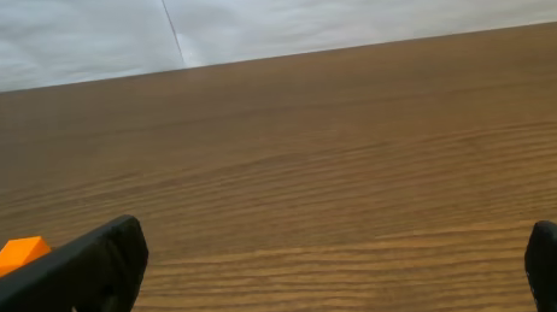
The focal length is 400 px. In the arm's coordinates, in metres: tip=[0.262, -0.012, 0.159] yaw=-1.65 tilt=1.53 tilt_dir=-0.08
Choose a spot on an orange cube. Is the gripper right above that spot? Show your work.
Orange cube: pixel (19, 253)
Where the gripper would land: below the image
Error right in the image ≈ -0.268 m
Error up in the image ≈ 0.136 m
Image right, in the arm's axes = (cos(yaw), sin(yaw)) = (cos(-1.65), sin(-1.65)) = (-0.079, -0.997)
Image up, in the arm's axes = (-sin(yaw), cos(yaw)) = (0.997, -0.079)
Move = error right × image right + error up × image up = -0.268 × (-0.079, -0.997) + 0.136 × (0.997, -0.079) = (0.157, 0.256) m
Target = tip + move = (0.262, -0.012) + (0.157, 0.256) = (0.419, 0.244) m
Length of the move = √(0.157² + 0.256²) = 0.300 m
Lined up (within 0.02 m)? 0.300 ≥ 0.02, so no
